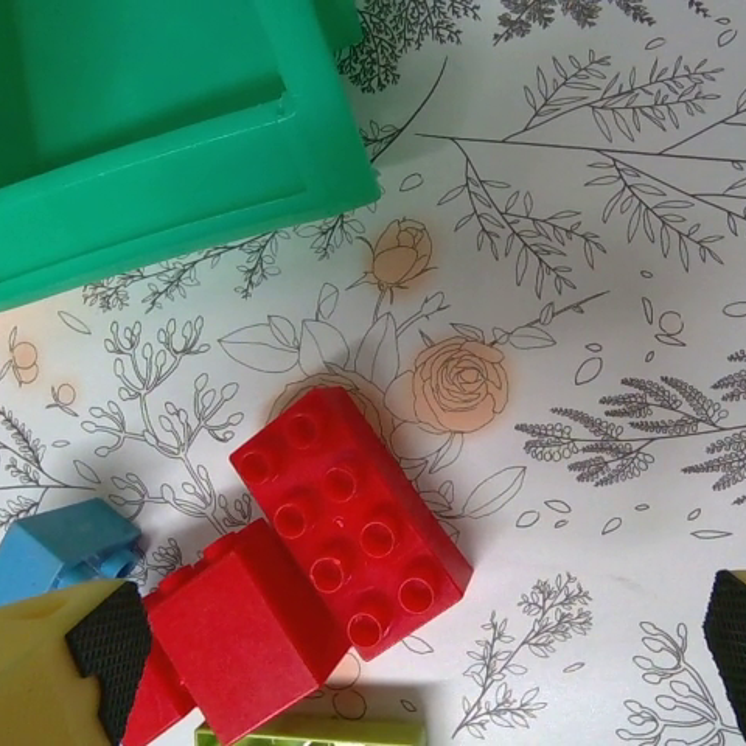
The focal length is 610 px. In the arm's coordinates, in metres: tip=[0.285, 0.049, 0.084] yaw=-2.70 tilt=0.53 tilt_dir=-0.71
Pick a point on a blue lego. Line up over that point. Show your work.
Blue lego: pixel (50, 550)
Spot straight below the gripper: (486, 515)
Gap right in the picture: about -0.110 m
Gap up in the picture: about -0.006 m
Picture right, in the arm's axes = (cos(yaw), sin(yaw)) = (cos(-2.70), sin(-2.70)) = (-0.904, -0.427)
Picture up, in the arm's axes = (-sin(yaw), cos(yaw)) = (0.427, -0.904)
Move = gap right * picture right + gap up * picture up = -0.110 * (-0.904, -0.427) + (-0.006) * (0.427, -0.904) = (0.097, 0.052) m
Target = tip + move = (0.285, 0.049) + (0.097, 0.052) = (0.382, 0.101) m
Distance to move = sqrt(0.097^2 + 0.052^2) = 0.110 m
Lined up before moving (within 0.02 m)? 0.110 >= 0.02, so no
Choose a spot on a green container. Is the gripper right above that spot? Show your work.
Green container: pixel (122, 126)
Spot straight below the gripper: (486, 515)
Gap right in the picture: about -0.108 m
Gap up in the picture: about 0.116 m
Picture right, in the arm's axes = (cos(yaw), sin(yaw)) = (cos(-2.70), sin(-2.70)) = (-0.904, -0.427)
Picture up, in the arm's axes = (-sin(yaw), cos(yaw)) = (0.427, -0.904)
Move = gap right * picture right + gap up * picture up = -0.108 * (-0.904, -0.427) + 0.116 * (0.427, -0.904) = (0.147, -0.059) m
Target = tip + move = (0.285, 0.049) + (0.147, -0.059) = (0.432, -0.010) m
Distance to move = sqrt(0.147^2 + (-0.059)^2) = 0.158 m
Lined up (within 0.02 m)? 0.158 >= 0.02, so no
